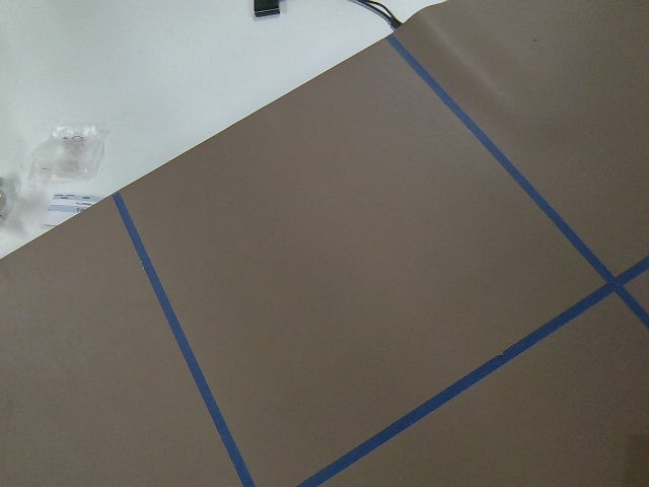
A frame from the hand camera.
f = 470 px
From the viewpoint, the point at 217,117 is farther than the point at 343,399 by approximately 237 mm.
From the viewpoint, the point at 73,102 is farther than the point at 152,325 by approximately 229 mm.
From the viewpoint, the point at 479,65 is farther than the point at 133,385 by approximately 81 mm.
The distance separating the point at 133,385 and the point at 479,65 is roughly 543 mm.
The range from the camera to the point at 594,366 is 442 mm.
